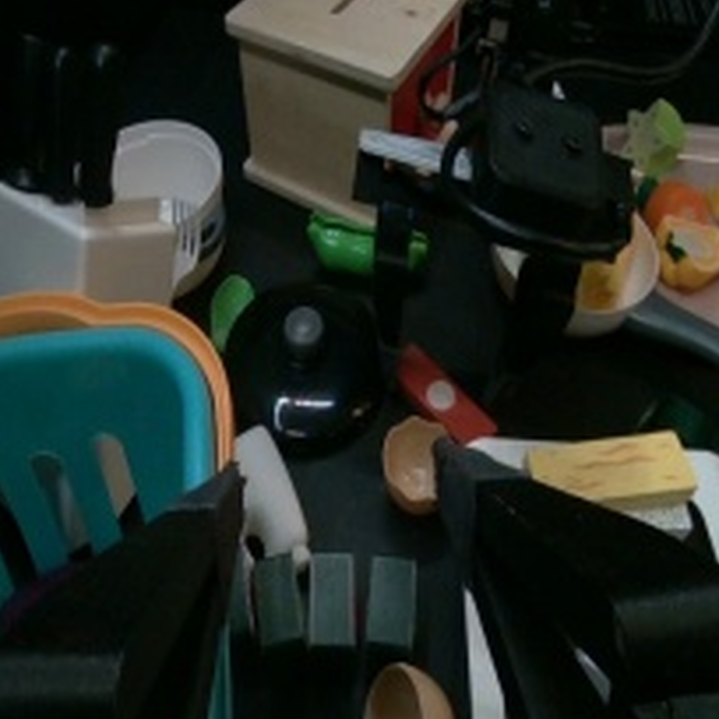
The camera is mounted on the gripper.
wooden box visible? (yes/no)
Yes.
Point to a teal basket, then give the depth in metres.
(19, 463), 0.243m
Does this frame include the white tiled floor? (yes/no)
No.
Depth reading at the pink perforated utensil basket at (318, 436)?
Not found.
Could you check if the spot at pixel (364, 259) is closer to the camera than 0.75m? (yes/no)
Yes.
